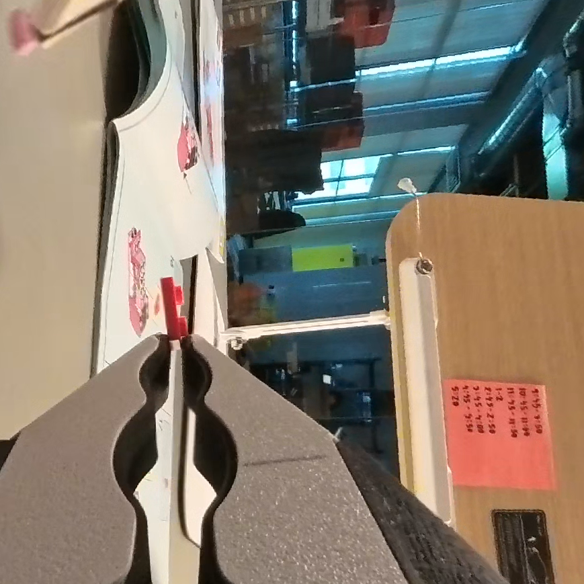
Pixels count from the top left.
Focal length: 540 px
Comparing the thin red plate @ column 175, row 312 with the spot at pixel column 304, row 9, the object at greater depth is the spot at pixel column 304, row 9.
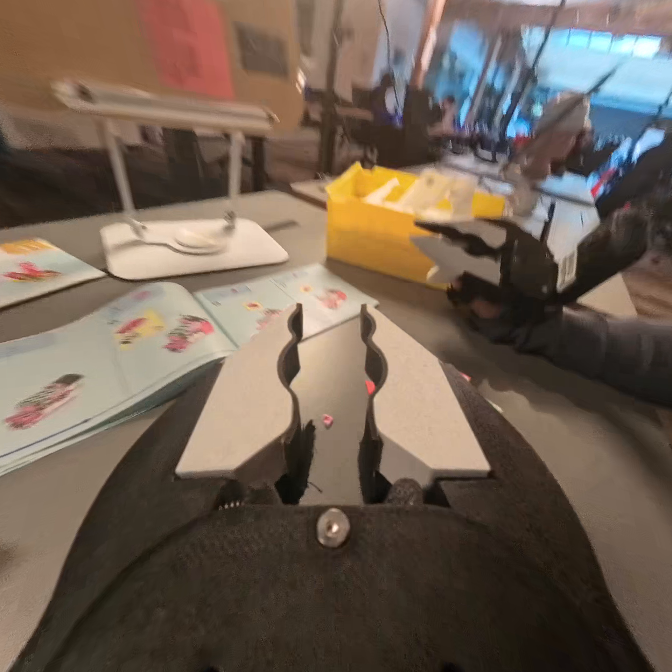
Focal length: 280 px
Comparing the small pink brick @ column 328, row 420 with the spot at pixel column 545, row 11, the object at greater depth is the spot at pixel column 545, row 11.
